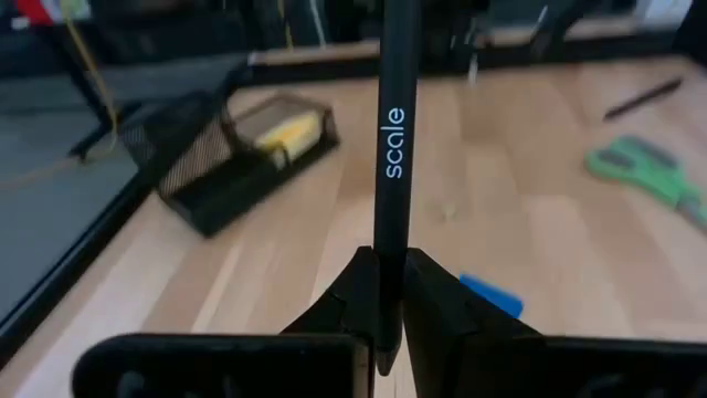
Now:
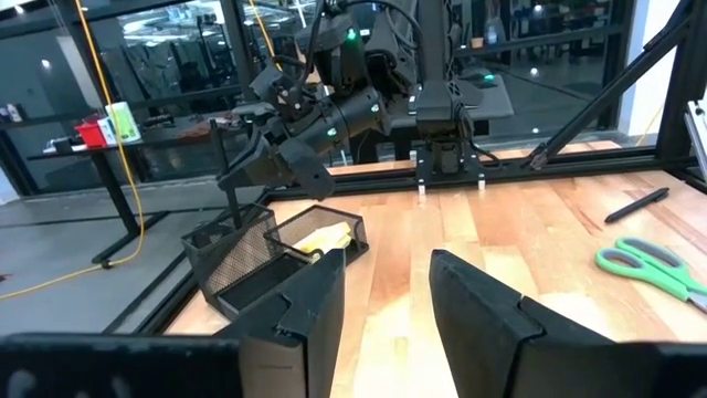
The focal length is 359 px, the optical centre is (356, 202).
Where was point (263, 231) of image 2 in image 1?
[220, 125]
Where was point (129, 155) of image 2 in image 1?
[86, 35]
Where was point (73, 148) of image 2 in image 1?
[14, 26]
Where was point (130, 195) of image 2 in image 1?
[94, 81]
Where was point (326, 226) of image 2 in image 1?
[292, 119]
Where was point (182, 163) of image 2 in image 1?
[153, 44]
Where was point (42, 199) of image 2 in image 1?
[4, 84]
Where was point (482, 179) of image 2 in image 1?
[474, 65]
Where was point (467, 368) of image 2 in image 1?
on the gripper
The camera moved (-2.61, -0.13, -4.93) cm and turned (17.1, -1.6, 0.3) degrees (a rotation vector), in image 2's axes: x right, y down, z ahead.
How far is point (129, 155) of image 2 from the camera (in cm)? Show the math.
In image 1: (86, 35)
Lens distortion: small
Corrected for the turn = (86, 35) rotated by (-17.1, 1.6, -0.3) degrees = (122, 156)
Parallax in x = 122 - 129 = -7 px, too small to triangulate
Estimated depth ≈ 366.9 cm
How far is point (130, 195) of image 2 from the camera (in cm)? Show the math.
In image 1: (94, 81)
Lens distortion: small
Corrected for the turn = (94, 81) rotated by (-17.1, 1.6, -0.3) degrees = (121, 195)
Parallax in x = 121 - 130 = -9 px, too small to triangulate
Estimated depth ≈ 331.0 cm
